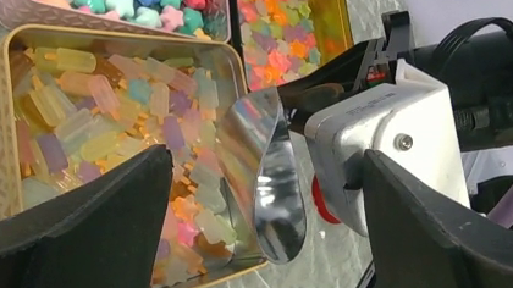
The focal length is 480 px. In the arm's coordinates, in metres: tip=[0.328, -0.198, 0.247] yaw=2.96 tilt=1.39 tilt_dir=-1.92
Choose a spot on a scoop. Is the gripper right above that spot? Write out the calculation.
Scoop: at (276, 180)
Where the gripper would land: (30, 240)
Gap right in the image ~ 0.024 m
Gap up in the image ~ 0.002 m
Image right, in the arm's axes = (cos(yaw), sin(yaw)) = (cos(2.96), sin(2.96)) = (-0.984, 0.181)
Image up, in the arm's axes = (-sin(yaw), cos(yaw)) = (-0.181, -0.984)
Move = gap right * image right + gap up * image up = 0.024 * (-0.984, 0.181) + 0.002 * (-0.181, -0.984) = (-0.024, 0.002) m
Target = tip + move = (0.328, -0.198) + (-0.024, 0.002) = (0.304, -0.196) m
Distance to move = sqrt((-0.024)**2 + 0.002**2) = 0.024 m
Lined up (within 0.02 m)? 0.024 >= 0.02, so no
